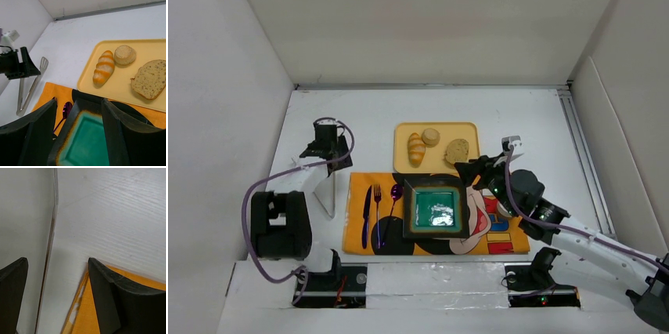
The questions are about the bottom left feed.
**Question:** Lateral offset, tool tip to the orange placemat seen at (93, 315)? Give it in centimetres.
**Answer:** 4.8 centimeters to the right

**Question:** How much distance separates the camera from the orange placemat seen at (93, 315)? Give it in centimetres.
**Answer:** approx. 21.1 centimeters

